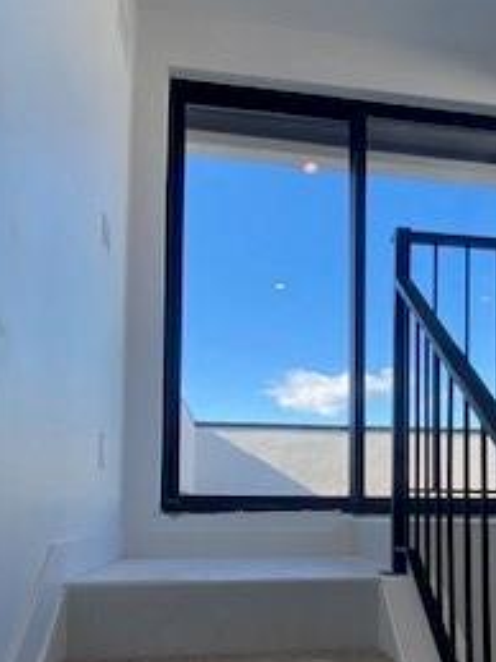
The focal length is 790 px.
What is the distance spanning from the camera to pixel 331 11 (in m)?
4.00

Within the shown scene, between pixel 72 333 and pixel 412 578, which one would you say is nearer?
pixel 412 578

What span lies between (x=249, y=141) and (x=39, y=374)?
2510 millimetres

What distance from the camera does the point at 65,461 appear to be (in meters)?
2.39

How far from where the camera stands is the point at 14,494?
1.79 meters

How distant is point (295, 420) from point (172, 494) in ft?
2.28

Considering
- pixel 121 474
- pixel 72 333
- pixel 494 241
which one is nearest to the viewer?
pixel 72 333

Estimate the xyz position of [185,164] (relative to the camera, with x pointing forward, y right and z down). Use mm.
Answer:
(4172, -289, -804)

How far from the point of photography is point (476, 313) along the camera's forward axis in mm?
3691

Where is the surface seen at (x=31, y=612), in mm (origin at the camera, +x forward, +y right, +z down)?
(1866, -504, 670)

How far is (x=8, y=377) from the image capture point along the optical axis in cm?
177

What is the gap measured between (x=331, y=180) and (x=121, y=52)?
1216 mm

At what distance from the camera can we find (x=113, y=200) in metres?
3.41

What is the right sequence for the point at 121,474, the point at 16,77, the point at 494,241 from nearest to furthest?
1. the point at 16,77
2. the point at 494,241
3. the point at 121,474

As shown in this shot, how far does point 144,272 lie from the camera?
154 inches

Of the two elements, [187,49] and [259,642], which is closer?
[259,642]

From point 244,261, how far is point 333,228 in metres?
0.50

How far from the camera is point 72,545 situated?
2.37 meters

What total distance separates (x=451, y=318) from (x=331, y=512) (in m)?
1.10

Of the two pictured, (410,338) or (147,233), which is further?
(147,233)

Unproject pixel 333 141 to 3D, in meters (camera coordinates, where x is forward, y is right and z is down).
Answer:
(4.26, 0.47, -0.97)

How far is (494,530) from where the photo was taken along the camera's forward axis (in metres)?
2.41

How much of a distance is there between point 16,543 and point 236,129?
2.93 metres
